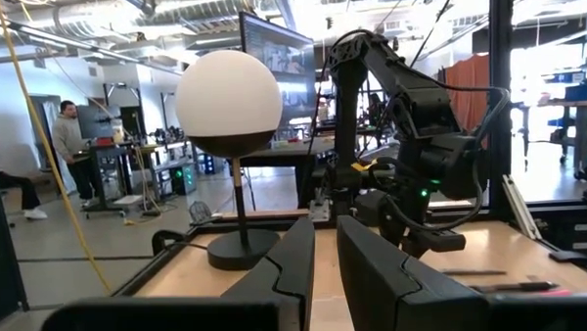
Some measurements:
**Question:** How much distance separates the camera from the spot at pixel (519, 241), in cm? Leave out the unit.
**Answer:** 61.8

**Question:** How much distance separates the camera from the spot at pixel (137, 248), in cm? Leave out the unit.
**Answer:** 293.9

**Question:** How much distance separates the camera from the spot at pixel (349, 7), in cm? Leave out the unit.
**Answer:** 473.9

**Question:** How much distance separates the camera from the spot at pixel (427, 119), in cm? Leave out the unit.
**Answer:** 43.0

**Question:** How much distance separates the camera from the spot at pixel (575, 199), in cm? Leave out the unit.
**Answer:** 77.6

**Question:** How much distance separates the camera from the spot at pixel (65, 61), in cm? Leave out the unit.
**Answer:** 491.3

